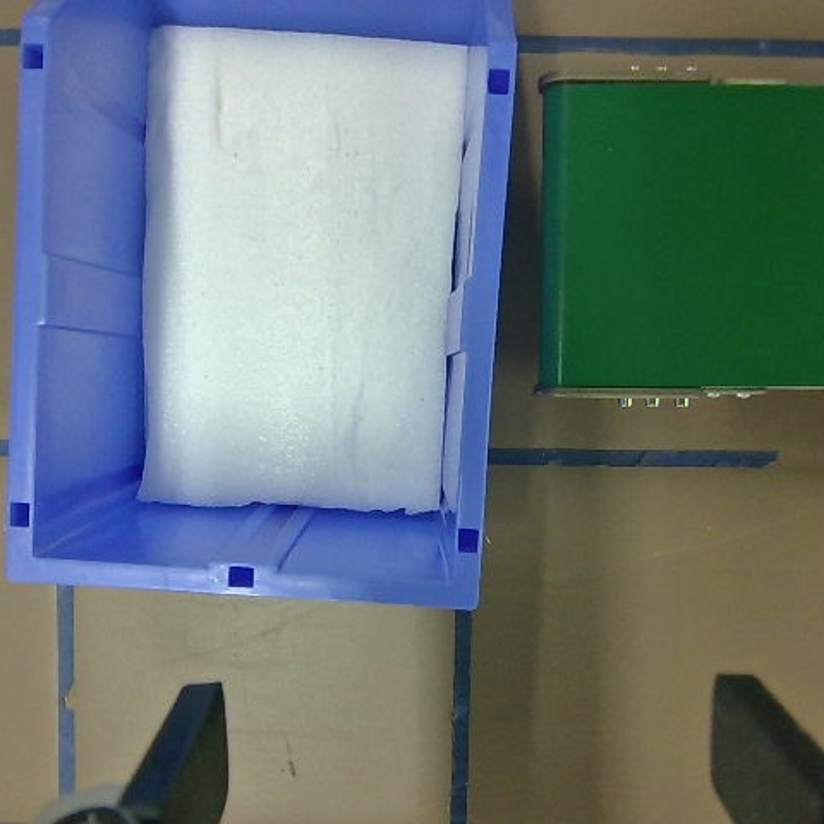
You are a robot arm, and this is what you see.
> Please report the left/right offset of the blue bin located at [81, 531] from the gripper.
Left: 165 mm.
> Does the white foam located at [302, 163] lie left or right of the jaws?
Left.
> Distance from the jaw tips to the white foam along the approach axis?
289 mm.
> How far must the end effector move forward until its tips are level with the blue bin?
212 mm.
